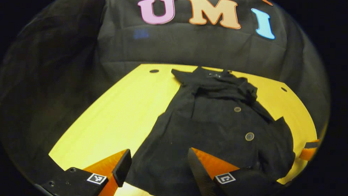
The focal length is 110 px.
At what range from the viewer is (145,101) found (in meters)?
0.325

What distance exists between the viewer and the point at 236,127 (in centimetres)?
21.3

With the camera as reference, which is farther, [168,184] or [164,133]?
[164,133]

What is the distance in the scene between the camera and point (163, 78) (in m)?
0.469

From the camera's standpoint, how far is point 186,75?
44.0 centimetres

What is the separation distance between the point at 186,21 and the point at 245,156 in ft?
2.584

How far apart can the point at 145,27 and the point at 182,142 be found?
2.688 ft

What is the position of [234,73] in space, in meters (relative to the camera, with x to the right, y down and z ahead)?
(0.376, -0.172, 0.599)

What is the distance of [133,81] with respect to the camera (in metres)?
0.447

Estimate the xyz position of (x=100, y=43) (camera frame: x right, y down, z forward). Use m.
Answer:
(-0.580, -0.525, 0.658)

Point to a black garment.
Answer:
[217,130]

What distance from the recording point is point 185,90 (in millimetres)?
326

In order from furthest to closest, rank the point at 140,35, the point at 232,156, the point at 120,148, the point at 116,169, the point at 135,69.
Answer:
the point at 140,35 → the point at 135,69 → the point at 120,148 → the point at 232,156 → the point at 116,169

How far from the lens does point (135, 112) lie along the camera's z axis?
28.3cm

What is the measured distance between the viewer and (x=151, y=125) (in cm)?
24.6

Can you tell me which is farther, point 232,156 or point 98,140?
point 98,140

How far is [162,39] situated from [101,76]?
594 mm

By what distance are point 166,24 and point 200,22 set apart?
0.731ft
